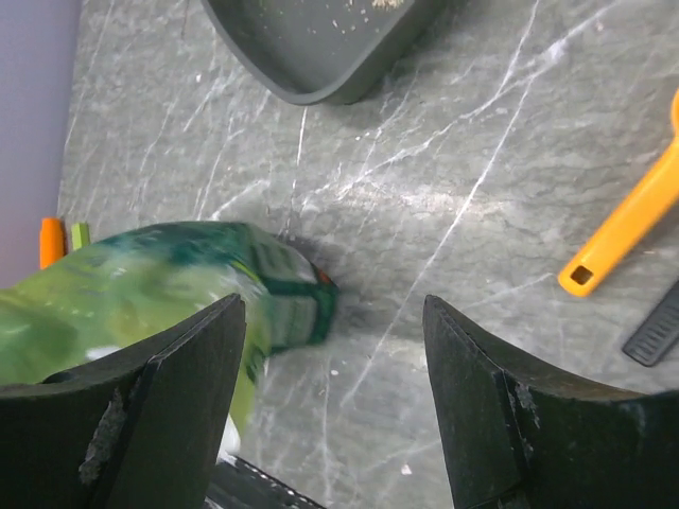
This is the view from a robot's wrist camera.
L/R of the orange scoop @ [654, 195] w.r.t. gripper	Right
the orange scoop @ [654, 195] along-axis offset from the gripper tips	4.2 inches
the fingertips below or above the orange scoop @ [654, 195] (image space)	Below
